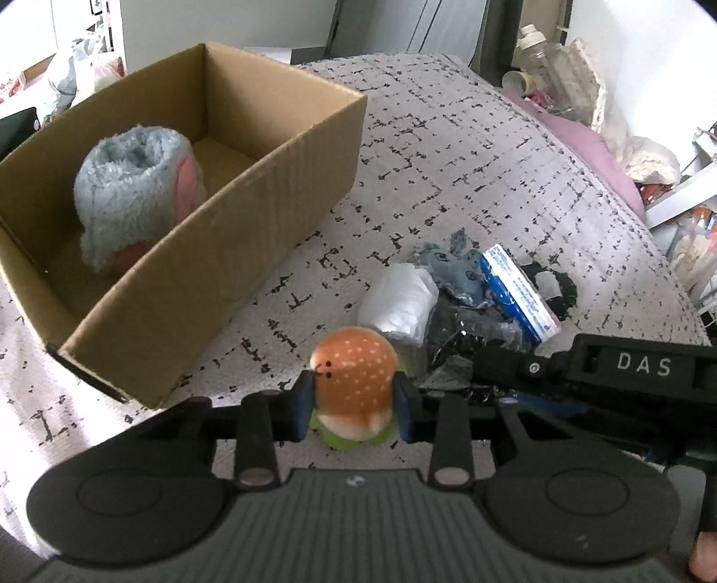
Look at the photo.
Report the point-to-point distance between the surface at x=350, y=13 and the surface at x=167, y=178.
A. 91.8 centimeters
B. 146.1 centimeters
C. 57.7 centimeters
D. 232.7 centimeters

B.

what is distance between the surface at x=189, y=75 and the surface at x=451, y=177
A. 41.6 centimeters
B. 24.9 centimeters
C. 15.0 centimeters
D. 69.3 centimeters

B.

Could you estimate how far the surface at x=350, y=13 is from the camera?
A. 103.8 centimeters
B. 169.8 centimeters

A.

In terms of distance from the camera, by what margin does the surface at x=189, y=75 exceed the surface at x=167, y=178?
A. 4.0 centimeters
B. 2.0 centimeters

A.

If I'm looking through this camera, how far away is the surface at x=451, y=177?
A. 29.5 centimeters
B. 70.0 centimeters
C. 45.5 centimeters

A.

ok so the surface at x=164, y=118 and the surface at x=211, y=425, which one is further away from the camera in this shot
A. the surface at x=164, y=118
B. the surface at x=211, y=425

A.

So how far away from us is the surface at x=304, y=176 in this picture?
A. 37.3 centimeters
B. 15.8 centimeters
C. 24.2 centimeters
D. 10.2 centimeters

B.

